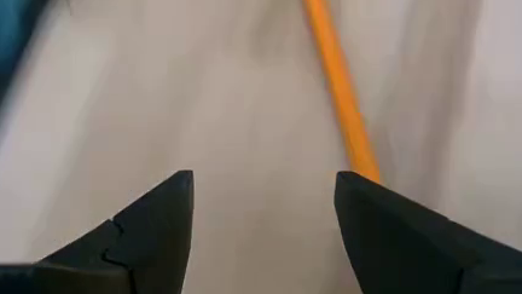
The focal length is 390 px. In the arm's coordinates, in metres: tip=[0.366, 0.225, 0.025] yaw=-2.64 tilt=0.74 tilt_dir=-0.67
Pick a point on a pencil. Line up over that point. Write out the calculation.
Pencil: at (334, 58)
Going straight down, the gripper lands at: (287, 197)
Offset right in the image: about 0.021 m
Offset up in the image: about 0.049 m
Image right, in the arm's axes = (cos(yaw), sin(yaw)) = (cos(-2.64), sin(-2.64)) = (-0.877, -0.481)
Image up, in the arm's axes = (-sin(yaw), cos(yaw)) = (0.481, -0.877)
Move = offset right * image right + offset up * image up = 0.021 * (-0.877, -0.481) + 0.049 * (0.481, -0.877) = (0.005, -0.053) m
Goal = tip + move = (0.366, 0.225) + (0.005, -0.053) = (0.371, 0.172) m
Length of the move = sqrt(0.005^2 + (-0.053)^2) = 0.053 m
Lined up before moving (within 0.02 m)? 0.053 >= 0.02, so no
